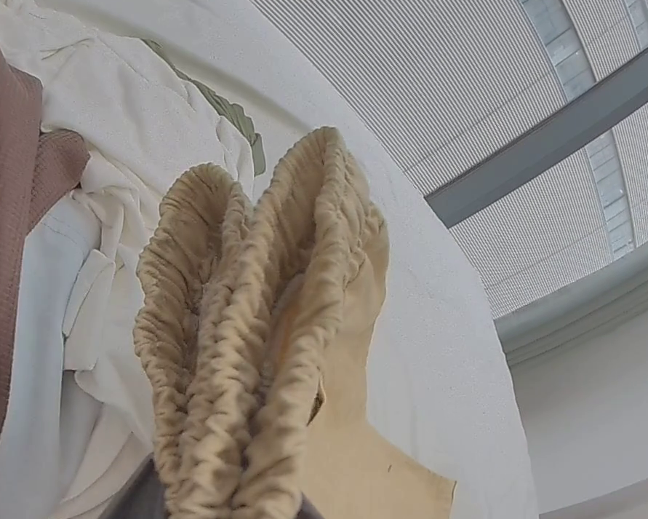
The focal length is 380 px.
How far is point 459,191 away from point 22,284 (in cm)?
155.9

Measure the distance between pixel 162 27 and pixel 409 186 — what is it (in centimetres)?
96.6

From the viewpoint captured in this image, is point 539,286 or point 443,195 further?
point 539,286

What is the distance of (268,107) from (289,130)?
0.05 meters

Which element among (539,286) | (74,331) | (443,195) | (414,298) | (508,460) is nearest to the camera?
(74,331)

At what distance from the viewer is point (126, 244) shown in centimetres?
15.7

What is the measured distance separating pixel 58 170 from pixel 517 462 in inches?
43.11

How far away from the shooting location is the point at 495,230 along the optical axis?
5.098 ft

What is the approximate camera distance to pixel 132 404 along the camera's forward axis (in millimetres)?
135

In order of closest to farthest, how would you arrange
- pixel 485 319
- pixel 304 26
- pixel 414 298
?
pixel 414 298, pixel 304 26, pixel 485 319

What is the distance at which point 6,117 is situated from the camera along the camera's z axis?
113mm

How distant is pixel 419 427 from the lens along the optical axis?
436 millimetres

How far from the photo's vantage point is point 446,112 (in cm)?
133.5

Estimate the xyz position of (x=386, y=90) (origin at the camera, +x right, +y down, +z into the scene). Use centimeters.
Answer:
(23.3, -56.3, 125.2)

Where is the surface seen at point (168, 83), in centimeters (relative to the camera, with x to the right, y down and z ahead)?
(-12.2, -15.0, 27.8)

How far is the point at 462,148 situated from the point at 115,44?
1409 mm

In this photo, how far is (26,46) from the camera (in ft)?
0.53

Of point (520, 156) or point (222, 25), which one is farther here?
point (520, 156)

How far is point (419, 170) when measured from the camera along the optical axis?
4.866 ft

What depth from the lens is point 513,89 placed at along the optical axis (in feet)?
4.26

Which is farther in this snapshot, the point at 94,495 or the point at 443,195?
the point at 443,195

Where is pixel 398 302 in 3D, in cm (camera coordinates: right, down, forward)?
(11.0, 6.1, 56.4)

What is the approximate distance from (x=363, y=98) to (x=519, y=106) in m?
0.61
